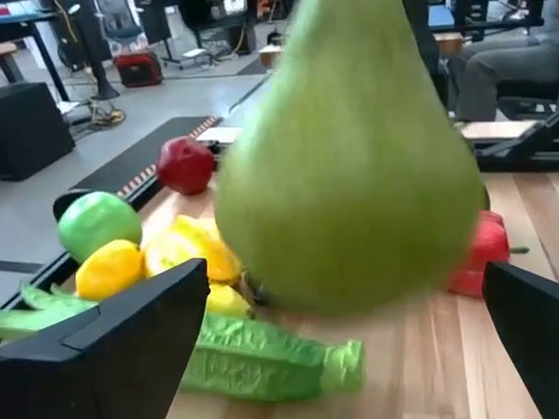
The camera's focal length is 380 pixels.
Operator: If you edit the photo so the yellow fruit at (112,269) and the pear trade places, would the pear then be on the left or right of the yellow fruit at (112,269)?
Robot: left
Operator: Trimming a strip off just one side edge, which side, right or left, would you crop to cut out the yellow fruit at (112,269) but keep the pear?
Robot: left
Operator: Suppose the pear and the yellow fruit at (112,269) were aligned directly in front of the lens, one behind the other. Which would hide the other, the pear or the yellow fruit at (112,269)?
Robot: the pear
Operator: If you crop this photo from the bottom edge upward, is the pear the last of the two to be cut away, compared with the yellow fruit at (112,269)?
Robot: yes
